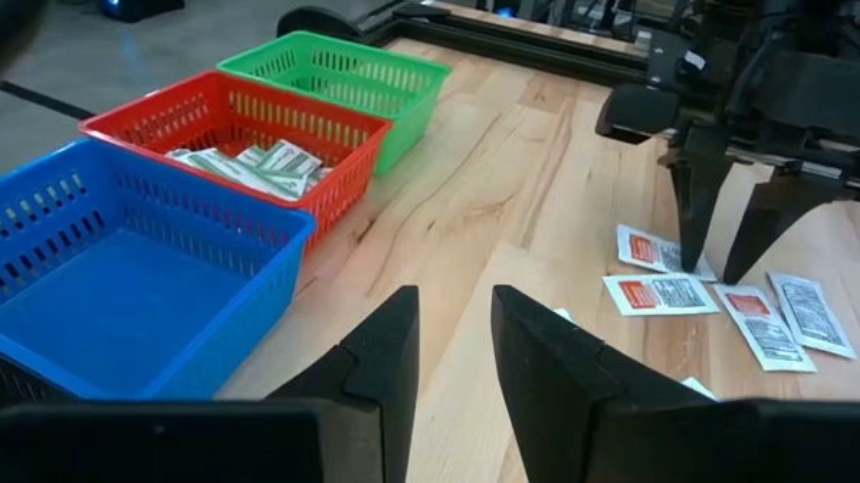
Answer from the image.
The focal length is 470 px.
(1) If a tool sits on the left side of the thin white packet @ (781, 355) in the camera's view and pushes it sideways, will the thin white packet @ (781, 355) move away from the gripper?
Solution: yes
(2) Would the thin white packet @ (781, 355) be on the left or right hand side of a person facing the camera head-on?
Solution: left
